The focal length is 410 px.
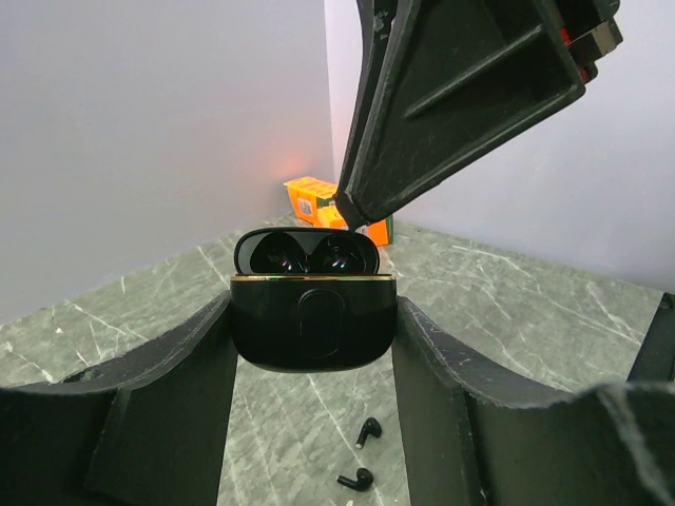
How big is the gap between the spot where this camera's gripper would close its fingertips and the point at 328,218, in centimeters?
58.8

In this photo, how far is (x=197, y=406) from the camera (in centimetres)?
9.7

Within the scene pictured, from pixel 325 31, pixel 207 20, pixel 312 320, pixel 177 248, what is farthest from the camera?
pixel 325 31

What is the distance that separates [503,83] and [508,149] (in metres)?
0.621

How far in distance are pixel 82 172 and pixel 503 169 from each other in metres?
0.685

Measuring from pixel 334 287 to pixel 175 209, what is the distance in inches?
27.94

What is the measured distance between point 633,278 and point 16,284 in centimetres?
94.1

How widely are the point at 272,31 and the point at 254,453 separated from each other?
0.737 metres

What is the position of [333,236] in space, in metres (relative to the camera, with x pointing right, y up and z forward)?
(-0.001, 0.007, 0.151)

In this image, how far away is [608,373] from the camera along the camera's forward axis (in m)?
0.443

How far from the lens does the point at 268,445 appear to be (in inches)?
15.42

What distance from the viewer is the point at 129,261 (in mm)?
727

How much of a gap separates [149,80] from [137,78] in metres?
0.018

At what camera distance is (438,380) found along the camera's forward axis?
0.080 metres

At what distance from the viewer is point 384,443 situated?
38.4 cm

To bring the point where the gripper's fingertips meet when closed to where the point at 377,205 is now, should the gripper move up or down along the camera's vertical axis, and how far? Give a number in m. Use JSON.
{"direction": "up", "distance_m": 0.034}

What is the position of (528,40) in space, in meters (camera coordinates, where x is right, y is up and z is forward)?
(0.059, 0.066, 0.125)

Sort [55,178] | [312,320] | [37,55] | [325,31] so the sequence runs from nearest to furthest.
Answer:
[312,320]
[37,55]
[55,178]
[325,31]

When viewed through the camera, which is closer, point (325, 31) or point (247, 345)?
point (247, 345)

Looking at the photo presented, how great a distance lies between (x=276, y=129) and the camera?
866mm

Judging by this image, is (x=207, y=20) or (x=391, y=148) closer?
(x=391, y=148)

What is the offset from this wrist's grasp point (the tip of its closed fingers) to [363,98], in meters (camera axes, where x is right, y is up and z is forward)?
(0.016, 0.077, 0.006)

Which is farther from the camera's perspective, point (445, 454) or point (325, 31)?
point (325, 31)

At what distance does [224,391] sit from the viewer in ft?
0.393

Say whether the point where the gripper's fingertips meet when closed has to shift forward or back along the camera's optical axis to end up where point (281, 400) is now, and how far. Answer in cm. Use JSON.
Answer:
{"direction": "forward", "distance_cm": 29.2}

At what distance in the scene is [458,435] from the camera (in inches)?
2.63

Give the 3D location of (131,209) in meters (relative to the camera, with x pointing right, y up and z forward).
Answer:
(-0.350, 0.079, 0.702)
